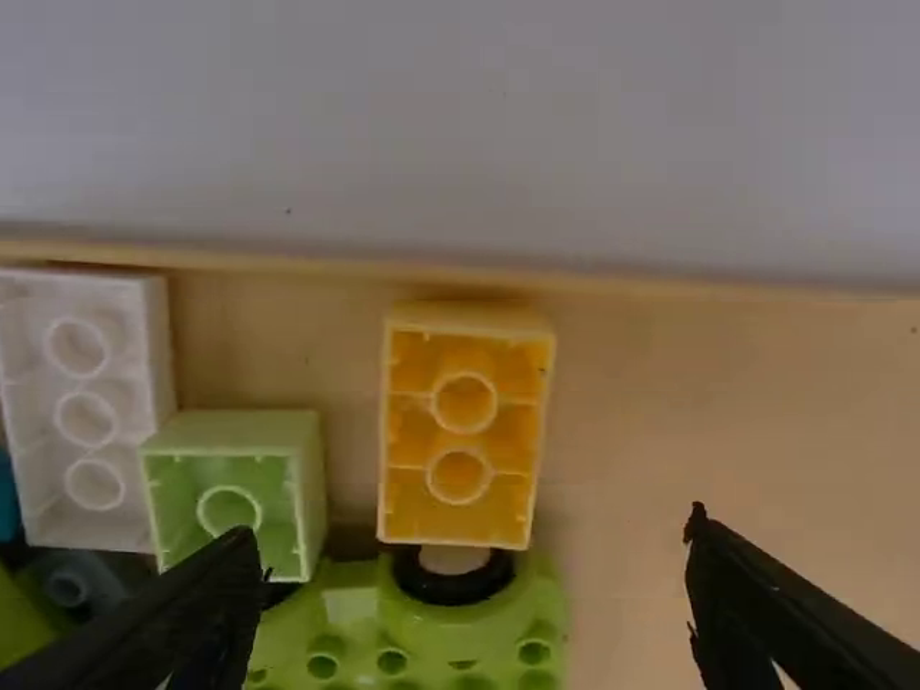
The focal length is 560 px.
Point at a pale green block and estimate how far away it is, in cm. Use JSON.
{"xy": [222, 467], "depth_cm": 11.8}
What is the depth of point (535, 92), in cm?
12.0
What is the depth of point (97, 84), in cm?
11.7
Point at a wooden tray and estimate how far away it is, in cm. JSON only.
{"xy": [765, 403], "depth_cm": 13.6}
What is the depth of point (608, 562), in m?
0.149
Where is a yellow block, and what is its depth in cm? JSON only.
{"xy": [467, 365], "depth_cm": 11.0}
